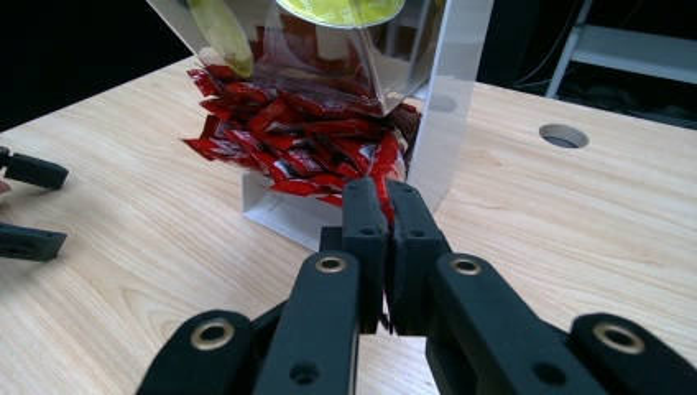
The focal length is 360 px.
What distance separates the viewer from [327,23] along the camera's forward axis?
12.9 cm

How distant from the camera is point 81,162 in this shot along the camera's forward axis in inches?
14.47

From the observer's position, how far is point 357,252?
0.264 ft

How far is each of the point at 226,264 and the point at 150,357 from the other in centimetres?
7.6

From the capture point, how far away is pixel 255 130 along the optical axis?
7.62 inches

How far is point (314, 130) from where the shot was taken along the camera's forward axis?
184 millimetres

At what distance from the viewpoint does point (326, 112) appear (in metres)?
0.173

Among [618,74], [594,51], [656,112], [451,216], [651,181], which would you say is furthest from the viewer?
[618,74]

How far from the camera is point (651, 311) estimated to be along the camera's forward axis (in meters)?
0.230

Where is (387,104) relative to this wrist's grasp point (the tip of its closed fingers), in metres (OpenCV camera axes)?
(0.009, -0.050, 0.047)

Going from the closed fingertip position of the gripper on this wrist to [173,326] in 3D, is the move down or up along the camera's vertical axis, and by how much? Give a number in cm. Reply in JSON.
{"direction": "down", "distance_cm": 7.4}

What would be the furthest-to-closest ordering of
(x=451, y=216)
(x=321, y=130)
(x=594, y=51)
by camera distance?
(x=594, y=51)
(x=451, y=216)
(x=321, y=130)

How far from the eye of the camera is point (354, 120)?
0.181m

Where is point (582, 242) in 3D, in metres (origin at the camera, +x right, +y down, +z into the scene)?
(0.183, 0.034, 0.274)

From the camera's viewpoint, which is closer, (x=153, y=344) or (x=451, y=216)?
(x=153, y=344)

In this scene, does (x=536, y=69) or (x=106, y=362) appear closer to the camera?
(x=106, y=362)

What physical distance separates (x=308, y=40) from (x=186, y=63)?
1.649ft

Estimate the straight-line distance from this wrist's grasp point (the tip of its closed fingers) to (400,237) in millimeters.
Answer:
30

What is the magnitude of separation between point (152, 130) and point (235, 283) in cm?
25.8

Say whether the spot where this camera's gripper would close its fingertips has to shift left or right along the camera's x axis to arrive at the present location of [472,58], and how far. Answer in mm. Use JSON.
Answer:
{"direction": "right", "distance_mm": 71}

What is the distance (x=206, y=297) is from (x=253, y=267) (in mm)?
38

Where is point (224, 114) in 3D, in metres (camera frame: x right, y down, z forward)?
(-0.074, -0.051, 0.214)

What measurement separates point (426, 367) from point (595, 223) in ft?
0.638

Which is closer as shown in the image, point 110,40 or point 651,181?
point 651,181

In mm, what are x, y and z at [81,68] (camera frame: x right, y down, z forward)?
(-715, -351, 952)

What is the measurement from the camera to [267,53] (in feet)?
0.558

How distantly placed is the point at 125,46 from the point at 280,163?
109.9 centimetres
